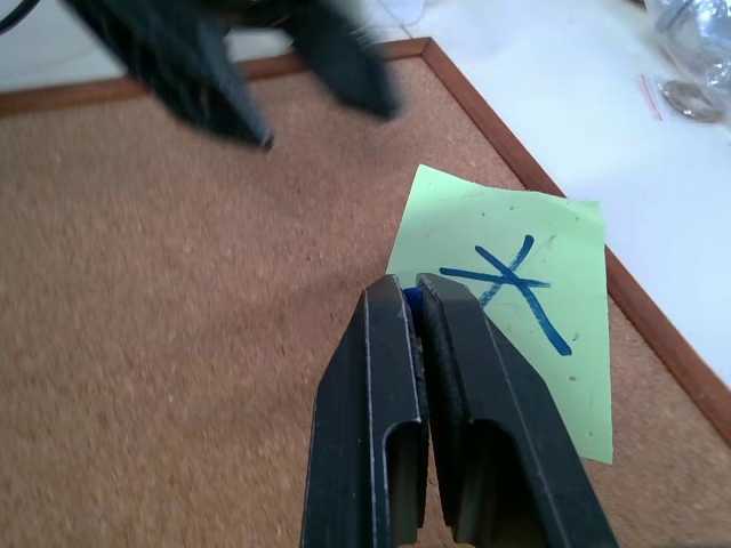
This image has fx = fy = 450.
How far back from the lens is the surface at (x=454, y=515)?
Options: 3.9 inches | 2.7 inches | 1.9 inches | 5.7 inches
2.7 inches
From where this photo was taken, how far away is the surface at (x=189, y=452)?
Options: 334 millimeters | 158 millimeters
158 millimeters
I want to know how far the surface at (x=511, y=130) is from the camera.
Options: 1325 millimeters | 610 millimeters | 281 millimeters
281 millimeters
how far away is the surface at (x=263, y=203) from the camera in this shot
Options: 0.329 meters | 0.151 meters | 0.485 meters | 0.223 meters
0.223 meters
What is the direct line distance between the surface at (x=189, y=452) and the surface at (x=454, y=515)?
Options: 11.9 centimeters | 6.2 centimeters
11.9 centimeters
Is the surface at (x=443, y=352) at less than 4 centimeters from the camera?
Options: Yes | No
No
